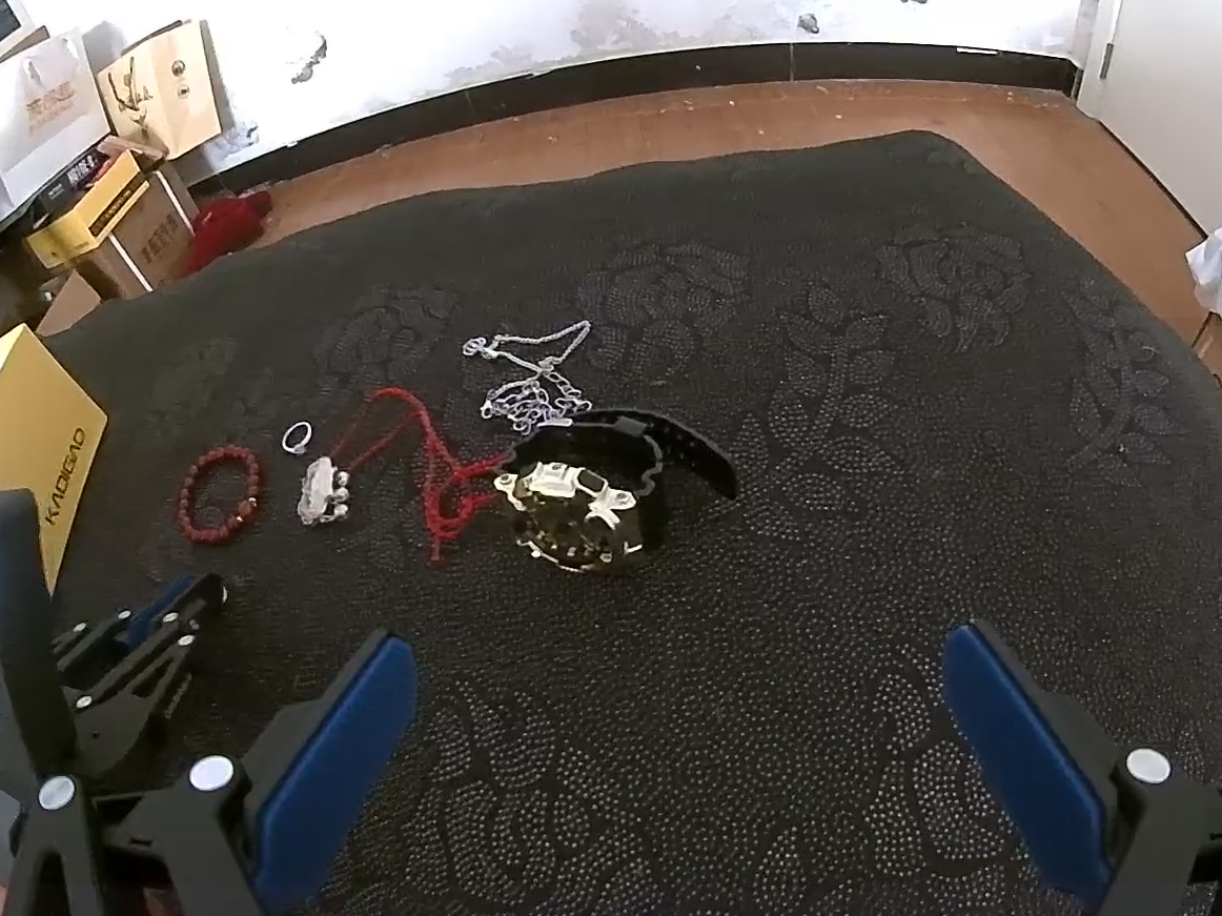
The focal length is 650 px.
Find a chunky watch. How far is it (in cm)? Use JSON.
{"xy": [583, 483], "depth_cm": 21.4}
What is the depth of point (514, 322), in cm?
33.0
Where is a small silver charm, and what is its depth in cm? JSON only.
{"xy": [325, 492], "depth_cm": 26.5}
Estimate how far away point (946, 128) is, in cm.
124.0
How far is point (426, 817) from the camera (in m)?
0.194
